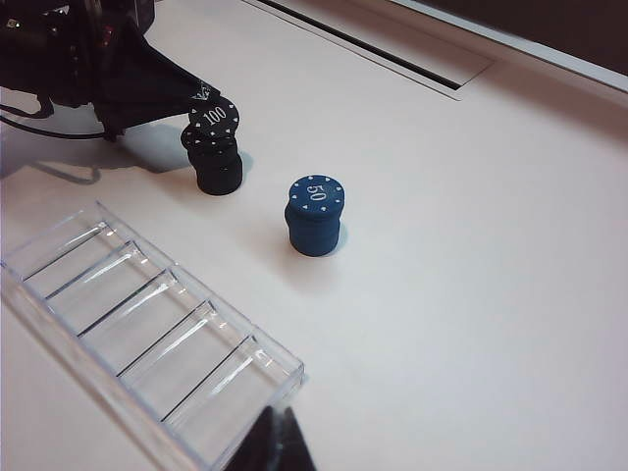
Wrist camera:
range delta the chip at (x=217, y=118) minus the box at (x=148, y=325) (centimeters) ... 5.8
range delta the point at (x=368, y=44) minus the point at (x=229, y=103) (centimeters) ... 20.4
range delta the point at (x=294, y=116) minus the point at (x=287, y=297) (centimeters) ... 14.6
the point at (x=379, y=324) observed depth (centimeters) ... 30.6
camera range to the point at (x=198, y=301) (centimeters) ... 31.3
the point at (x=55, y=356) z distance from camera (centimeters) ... 28.3
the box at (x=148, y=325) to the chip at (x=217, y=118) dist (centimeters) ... 16.8
